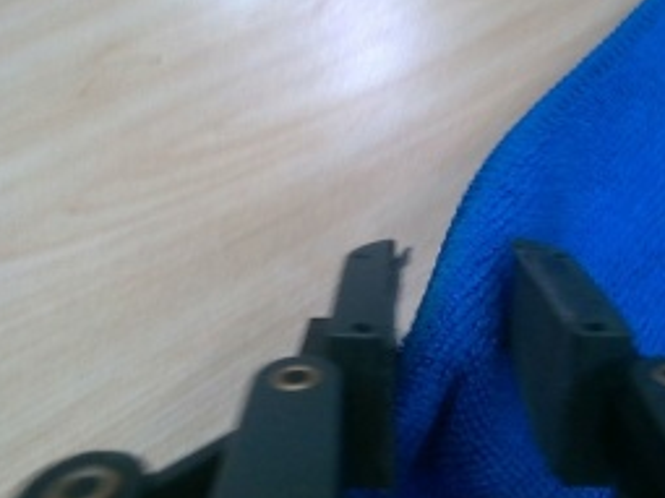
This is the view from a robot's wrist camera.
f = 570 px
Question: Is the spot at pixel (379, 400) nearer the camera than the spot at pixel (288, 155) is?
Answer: yes

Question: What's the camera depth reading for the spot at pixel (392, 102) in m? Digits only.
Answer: 0.20

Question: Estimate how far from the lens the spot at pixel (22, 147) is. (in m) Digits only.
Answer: 0.21

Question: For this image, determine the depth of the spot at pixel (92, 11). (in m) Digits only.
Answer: 0.25

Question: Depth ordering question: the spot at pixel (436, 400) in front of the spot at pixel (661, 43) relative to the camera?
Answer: yes

